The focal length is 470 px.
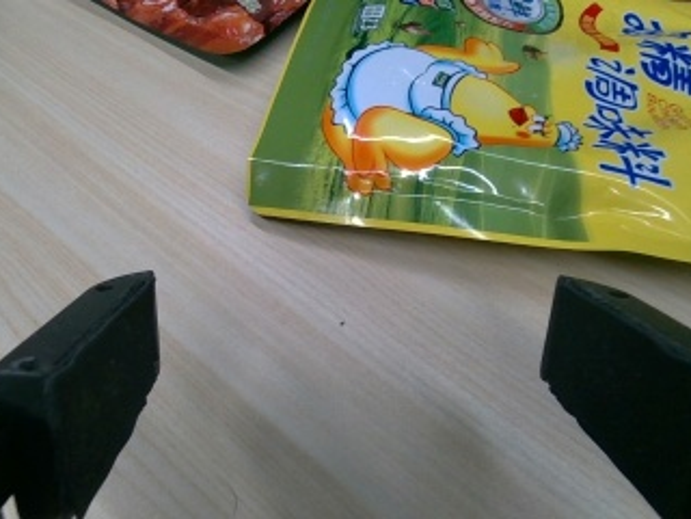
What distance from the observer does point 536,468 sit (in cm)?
11.7

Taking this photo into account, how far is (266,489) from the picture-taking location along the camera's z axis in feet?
0.360

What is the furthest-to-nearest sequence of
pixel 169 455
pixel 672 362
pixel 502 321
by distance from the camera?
1. pixel 502 321
2. pixel 169 455
3. pixel 672 362

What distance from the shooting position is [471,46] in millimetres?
167

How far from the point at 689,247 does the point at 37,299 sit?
0.607ft

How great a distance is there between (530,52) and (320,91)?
0.245 ft

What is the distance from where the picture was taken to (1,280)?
0.439 feet

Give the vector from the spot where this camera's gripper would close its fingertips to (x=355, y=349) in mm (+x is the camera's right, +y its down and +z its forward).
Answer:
(4, 18, 17)

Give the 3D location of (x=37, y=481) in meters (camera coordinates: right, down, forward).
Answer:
(-0.040, 0.029, 0.057)

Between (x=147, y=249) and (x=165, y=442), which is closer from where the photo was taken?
(x=165, y=442)

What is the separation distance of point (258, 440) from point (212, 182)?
3.40 inches

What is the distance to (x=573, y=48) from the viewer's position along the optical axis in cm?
17.2

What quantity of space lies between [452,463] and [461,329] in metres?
0.036

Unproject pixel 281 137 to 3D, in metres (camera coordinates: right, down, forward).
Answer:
(-0.021, -0.039, 0.150)

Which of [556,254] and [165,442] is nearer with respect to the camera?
[165,442]

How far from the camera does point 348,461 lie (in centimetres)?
11.5

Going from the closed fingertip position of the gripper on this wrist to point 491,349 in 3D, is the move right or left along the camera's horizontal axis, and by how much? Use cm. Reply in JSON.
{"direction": "right", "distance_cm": 4.1}

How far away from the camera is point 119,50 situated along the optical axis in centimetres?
19.4

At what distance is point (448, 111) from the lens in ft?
0.492

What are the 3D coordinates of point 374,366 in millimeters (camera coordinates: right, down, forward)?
(8, 29, 128)

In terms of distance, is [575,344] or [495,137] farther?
[495,137]

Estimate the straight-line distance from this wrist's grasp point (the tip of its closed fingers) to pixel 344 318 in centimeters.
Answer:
2.4

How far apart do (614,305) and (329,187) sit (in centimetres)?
8.6

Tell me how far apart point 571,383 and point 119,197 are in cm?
14.0

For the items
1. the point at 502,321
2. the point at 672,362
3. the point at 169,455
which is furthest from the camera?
the point at 502,321

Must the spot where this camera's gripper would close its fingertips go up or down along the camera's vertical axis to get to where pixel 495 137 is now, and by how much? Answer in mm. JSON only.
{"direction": "up", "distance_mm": 43}

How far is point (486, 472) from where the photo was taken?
0.116 meters
